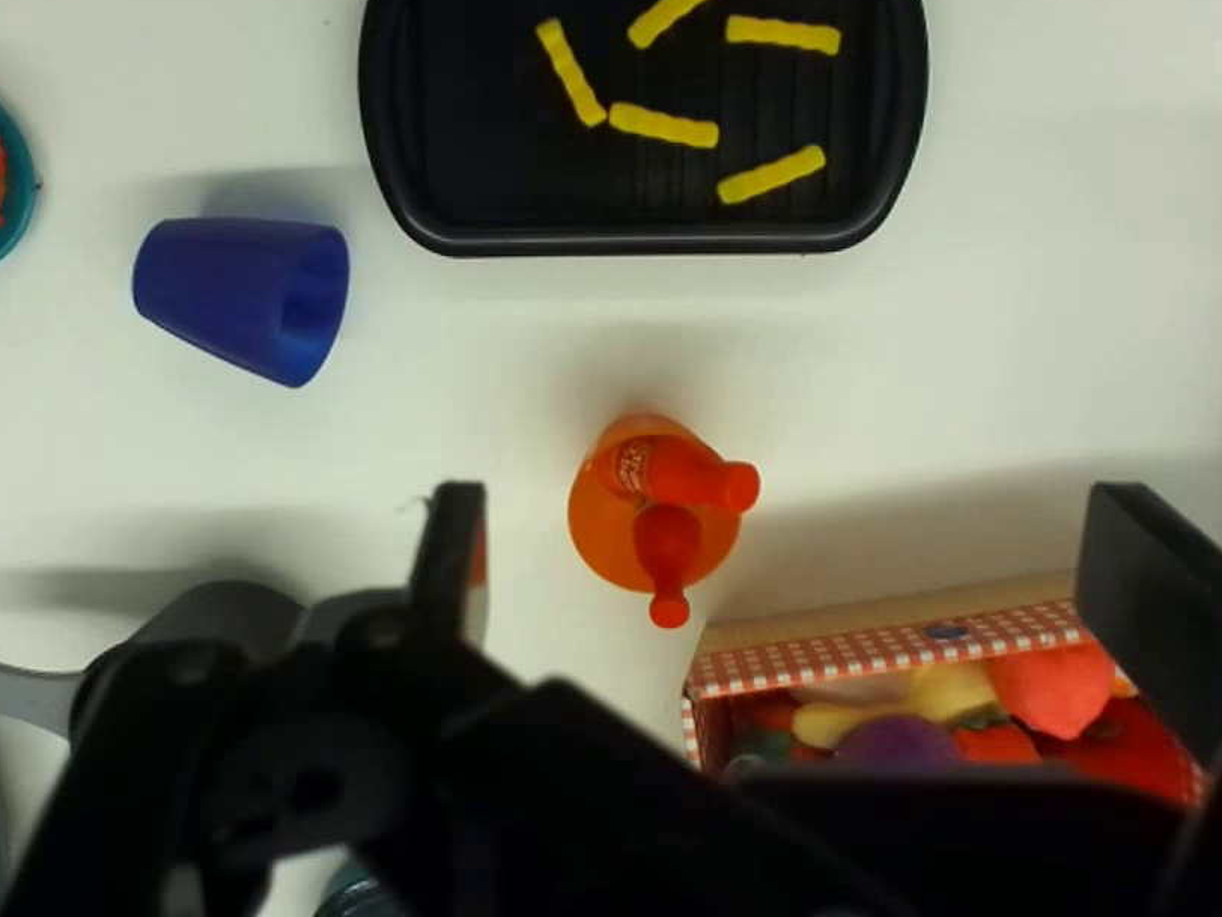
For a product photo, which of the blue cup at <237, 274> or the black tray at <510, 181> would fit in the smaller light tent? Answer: the blue cup
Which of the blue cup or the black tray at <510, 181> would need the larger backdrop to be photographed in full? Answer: the black tray
